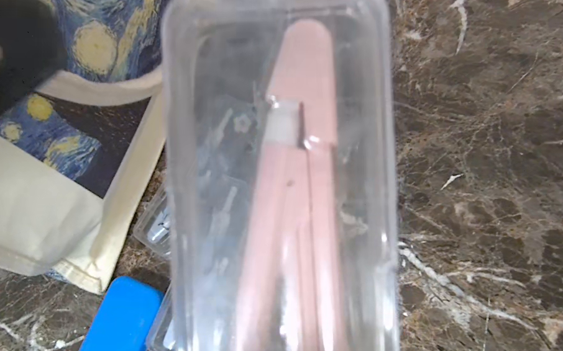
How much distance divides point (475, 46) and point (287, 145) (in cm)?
30.8

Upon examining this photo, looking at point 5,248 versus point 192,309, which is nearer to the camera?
point 192,309

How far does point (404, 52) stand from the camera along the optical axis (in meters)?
0.355

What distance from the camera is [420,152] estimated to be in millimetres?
314

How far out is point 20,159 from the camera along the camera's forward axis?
26.0cm

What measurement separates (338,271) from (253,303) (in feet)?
0.059

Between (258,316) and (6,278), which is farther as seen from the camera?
(6,278)

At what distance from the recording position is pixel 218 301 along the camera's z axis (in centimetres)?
8.2

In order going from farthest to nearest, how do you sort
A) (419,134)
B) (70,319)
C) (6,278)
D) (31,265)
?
(6,278)
(70,319)
(419,134)
(31,265)

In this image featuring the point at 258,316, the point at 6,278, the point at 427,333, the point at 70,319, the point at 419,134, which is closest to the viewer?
the point at 258,316

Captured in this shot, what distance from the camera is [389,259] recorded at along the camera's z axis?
0.084 m

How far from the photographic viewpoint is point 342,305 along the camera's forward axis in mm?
81

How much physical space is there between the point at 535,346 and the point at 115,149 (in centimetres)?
30.9

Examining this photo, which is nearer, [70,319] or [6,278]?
[70,319]

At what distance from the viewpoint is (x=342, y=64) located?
86 mm

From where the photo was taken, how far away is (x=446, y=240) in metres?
0.282

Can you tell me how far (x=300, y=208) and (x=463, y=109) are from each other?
0.276 m

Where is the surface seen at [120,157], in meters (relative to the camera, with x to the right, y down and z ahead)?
(-0.121, -0.011, 0.323)

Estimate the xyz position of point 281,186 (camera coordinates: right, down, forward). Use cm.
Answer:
(0.0, 0.3, 8.3)

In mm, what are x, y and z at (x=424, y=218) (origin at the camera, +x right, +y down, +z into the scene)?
(102, 30, 293)

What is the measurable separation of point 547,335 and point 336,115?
0.787ft

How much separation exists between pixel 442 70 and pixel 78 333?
35.6cm

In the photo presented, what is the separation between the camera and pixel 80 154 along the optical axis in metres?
0.292
